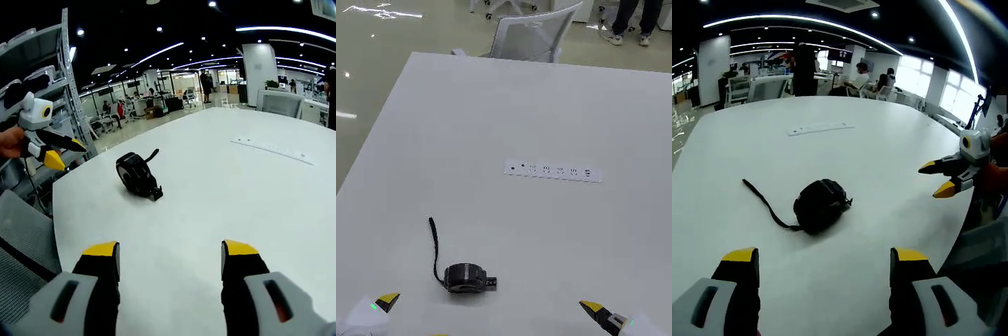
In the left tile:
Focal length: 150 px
Input: Guess how far the tape measure @ (136, 171) is from the lens. Answer in cm. Return JSON.
Output: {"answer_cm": 29}
Input: what is distance of point (114, 62) to the camera
Answer in cm. Return JSON.
Output: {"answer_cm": 415}
Input: distance from point (77, 85) to the tape measure @ (136, 171) in cm? Return JSON.
Output: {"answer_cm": 668}
Input: Can you measure point (114, 62) to point (187, 90) in cm? Return JSON.
Output: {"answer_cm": 305}
Input: Which is the more faraway one, point (77, 85) or point (264, 156)? Return JSON.
Output: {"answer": "point (77, 85)"}
Input: Let me know the depth of point (117, 63). Answer in cm. Return JSON.
Output: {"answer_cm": 432}
Input: Could you estimate how far point (187, 90) is from the camera in cm? Return JSON.
Output: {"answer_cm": 523}
Input: Give me the depth of point (134, 97). Answer in cm. Return JSON.
Output: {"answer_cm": 546}
